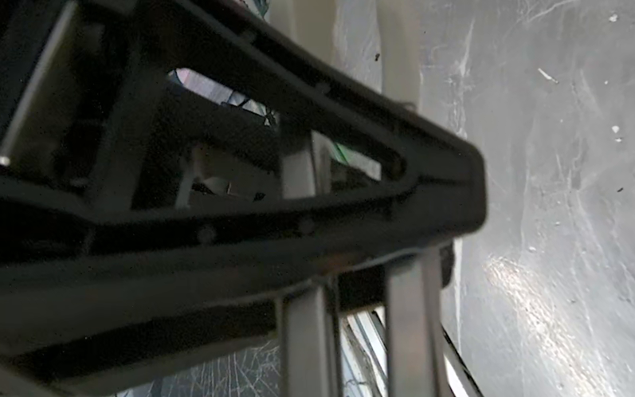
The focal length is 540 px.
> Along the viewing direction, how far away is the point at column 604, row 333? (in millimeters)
roughly 321 mm
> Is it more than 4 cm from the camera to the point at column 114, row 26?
yep
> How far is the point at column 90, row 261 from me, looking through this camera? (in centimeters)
roughly 7.0 cm
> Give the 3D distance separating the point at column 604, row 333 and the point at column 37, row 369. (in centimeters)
roughly 32.2 cm
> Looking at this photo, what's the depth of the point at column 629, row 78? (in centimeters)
roughly 33.2 cm
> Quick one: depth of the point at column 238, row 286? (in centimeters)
roughly 8.1 cm
